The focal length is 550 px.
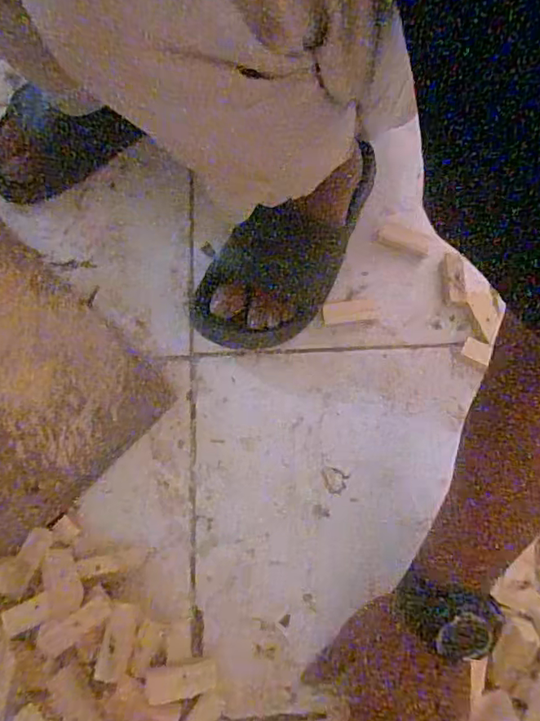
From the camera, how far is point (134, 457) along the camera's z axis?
1.651ft

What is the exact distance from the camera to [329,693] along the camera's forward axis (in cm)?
45.7

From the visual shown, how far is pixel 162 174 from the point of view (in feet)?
1.902

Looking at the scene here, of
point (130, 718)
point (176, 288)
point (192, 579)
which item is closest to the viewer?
point (130, 718)

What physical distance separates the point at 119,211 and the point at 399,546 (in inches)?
16.86

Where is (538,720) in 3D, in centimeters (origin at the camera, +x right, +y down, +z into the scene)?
(20.0, 26.6, 42.5)

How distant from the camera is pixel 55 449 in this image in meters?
0.493

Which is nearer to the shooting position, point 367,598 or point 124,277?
point 367,598

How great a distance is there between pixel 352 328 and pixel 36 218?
0.346 meters

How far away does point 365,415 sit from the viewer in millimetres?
521

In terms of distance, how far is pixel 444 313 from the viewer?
53.3cm

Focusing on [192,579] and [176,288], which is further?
[176,288]

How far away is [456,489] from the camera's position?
1.243 feet

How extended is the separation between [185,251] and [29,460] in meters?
0.245

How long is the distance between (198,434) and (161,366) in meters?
0.074

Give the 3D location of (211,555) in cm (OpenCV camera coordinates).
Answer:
(-5.0, 16.8, 49.0)

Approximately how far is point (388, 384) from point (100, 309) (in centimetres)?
29.1

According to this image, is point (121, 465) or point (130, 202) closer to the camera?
point (121, 465)

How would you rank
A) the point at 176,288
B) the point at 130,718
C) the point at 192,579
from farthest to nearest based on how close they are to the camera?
1. the point at 176,288
2. the point at 192,579
3. the point at 130,718

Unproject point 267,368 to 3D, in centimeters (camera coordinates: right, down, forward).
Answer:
(-0.2, 0.7, 52.8)

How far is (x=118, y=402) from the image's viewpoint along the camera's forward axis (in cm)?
51.2

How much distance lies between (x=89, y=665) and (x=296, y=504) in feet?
0.663

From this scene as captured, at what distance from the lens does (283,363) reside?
52.9 centimetres
